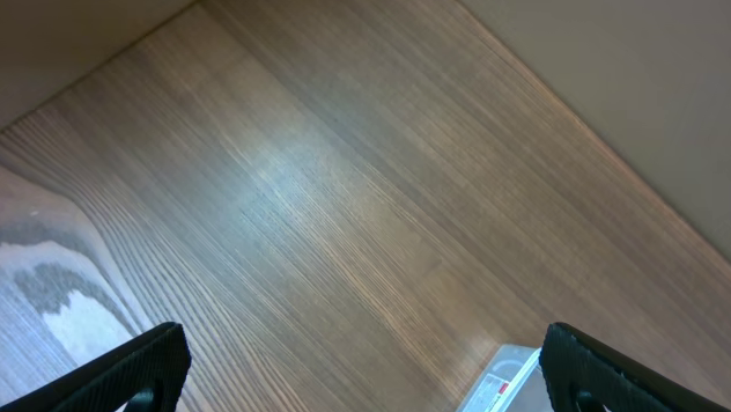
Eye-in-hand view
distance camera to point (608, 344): 44.8 cm
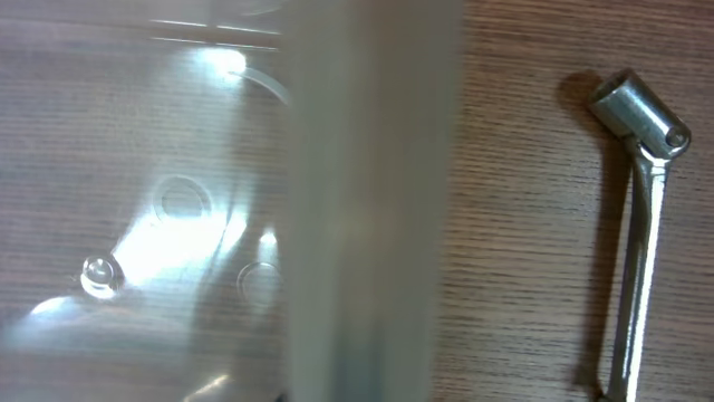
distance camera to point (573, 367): 14.9 cm
